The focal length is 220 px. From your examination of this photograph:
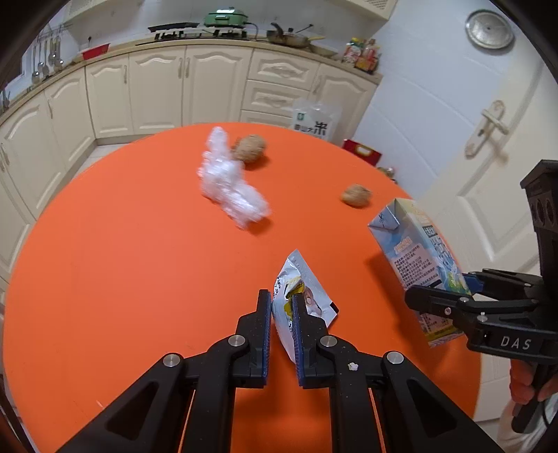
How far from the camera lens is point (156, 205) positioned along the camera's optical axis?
201mm

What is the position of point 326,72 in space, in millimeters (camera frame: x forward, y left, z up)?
(984, -275, 1020)

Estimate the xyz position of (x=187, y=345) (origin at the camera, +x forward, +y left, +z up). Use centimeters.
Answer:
(13.8, 6.8, -7.5)

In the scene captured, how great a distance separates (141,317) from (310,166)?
272mm

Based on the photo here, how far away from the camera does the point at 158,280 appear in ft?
0.525

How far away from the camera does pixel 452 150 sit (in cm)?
60.8

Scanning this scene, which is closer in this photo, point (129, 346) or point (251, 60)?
point (129, 346)

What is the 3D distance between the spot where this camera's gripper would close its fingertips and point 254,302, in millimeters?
47

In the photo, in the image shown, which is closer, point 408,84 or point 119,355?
point 119,355

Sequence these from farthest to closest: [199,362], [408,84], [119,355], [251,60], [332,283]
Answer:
1. [251,60]
2. [408,84]
3. [332,283]
4. [119,355]
5. [199,362]

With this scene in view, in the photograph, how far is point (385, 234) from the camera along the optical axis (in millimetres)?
171

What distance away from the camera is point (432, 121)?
0.682m

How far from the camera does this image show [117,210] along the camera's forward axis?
0.186 meters

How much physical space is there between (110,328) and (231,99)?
4.537ft

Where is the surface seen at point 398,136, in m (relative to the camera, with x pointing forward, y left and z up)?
(0.924, -0.616, 0.564)

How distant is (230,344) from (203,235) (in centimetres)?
14.1

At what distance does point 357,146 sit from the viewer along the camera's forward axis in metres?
1.067

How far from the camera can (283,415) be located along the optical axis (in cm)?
12.2

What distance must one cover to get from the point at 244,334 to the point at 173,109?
59.56 inches

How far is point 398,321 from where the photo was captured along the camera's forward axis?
0.611 ft

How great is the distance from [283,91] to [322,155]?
43.35 inches

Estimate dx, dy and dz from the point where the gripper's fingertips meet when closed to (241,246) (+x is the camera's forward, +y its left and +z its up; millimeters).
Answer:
(67, 35, 32)

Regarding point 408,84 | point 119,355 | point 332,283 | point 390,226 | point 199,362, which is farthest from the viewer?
point 408,84

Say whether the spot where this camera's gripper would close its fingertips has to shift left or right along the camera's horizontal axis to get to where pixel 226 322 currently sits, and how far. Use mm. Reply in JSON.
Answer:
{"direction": "left", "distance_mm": 41}

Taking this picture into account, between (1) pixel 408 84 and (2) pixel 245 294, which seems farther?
(1) pixel 408 84

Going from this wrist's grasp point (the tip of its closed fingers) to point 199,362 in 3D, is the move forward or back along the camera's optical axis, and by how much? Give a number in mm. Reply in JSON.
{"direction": "back", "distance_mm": 65}

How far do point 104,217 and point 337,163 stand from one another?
0.323m
